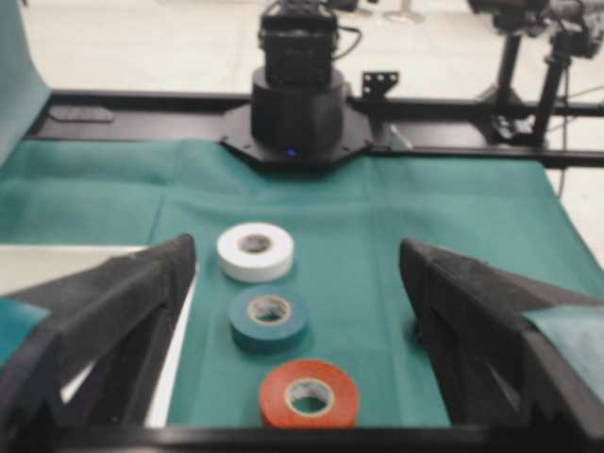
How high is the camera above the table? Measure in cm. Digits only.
37.9
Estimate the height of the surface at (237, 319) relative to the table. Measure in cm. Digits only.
1.8
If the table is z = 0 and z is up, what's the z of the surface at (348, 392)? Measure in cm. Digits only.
1.9
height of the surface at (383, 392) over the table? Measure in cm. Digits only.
0.0
